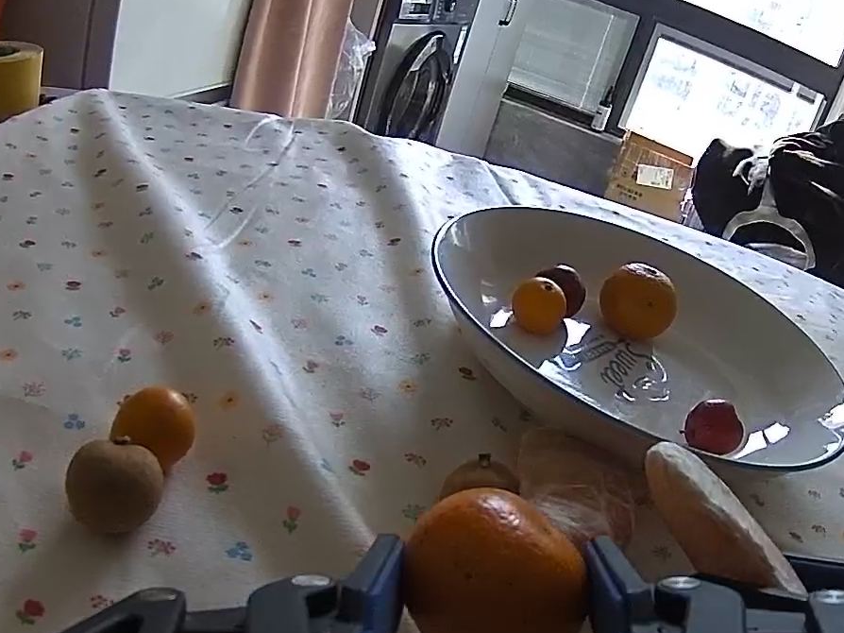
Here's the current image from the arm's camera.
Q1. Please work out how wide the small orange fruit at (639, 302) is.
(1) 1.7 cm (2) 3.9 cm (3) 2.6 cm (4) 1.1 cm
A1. (2)

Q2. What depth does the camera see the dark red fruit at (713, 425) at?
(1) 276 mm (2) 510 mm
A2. (1)

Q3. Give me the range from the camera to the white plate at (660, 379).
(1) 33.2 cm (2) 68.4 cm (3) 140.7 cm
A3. (1)

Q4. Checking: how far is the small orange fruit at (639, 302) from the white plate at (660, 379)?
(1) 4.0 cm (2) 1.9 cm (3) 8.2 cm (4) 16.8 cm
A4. (1)

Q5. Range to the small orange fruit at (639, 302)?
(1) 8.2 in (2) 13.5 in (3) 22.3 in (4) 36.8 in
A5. (2)

